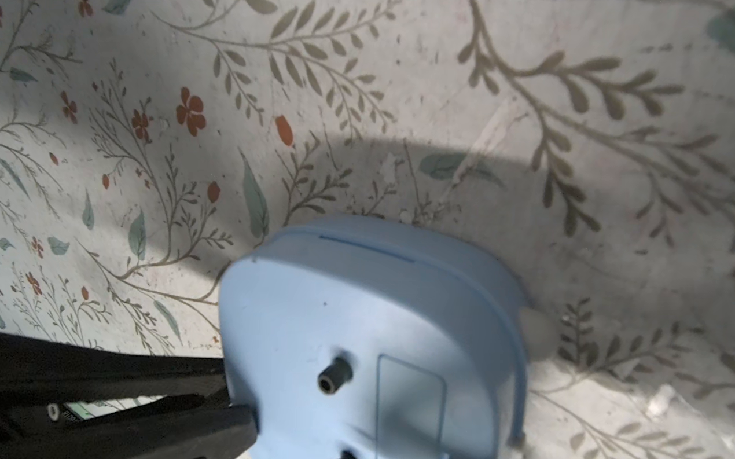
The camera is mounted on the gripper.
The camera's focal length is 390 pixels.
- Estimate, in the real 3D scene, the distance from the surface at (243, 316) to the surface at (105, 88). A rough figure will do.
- 0.14 m.
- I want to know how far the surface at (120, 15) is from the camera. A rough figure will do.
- 0.17 m.
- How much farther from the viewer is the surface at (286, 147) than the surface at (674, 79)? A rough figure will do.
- 0.06 m.
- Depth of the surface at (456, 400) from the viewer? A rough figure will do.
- 0.08 m.
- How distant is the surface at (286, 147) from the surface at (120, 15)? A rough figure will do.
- 0.09 m.
